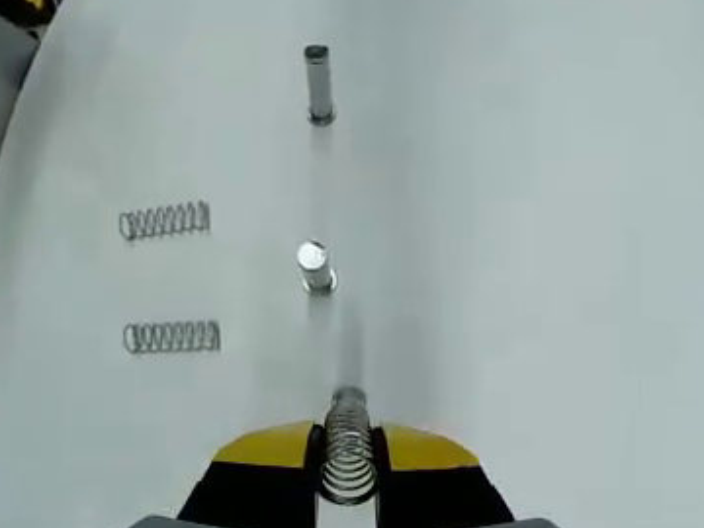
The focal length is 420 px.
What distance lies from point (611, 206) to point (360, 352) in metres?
0.18

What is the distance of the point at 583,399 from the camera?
0.662 ft

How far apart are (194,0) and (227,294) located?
23.0 centimetres

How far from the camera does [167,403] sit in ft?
0.64

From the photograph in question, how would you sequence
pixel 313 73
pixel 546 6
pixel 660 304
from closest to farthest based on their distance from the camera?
pixel 313 73
pixel 660 304
pixel 546 6

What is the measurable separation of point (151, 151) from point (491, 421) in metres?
0.25

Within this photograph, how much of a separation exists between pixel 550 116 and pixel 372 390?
20.5cm

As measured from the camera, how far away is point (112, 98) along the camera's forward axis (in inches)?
9.23

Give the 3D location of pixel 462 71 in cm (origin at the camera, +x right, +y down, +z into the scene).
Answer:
(7.4, -12.6, 24.4)

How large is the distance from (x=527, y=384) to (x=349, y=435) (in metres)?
0.13

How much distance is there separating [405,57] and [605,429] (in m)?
0.26

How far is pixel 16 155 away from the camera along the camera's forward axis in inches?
8.84

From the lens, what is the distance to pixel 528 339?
0.21 metres

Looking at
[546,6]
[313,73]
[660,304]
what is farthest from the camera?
[546,6]

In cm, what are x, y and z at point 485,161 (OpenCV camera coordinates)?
(8.0, -6.0, 23.0)

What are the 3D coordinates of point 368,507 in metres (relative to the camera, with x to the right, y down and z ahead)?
(0.009, 0.127, 0.188)

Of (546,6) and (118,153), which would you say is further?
(546,6)

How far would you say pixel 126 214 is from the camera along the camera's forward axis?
217 millimetres

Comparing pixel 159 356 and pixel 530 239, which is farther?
pixel 530 239

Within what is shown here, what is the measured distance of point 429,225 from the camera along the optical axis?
8.68 inches

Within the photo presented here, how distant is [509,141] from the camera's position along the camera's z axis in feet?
0.77

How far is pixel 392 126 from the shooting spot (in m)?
0.23
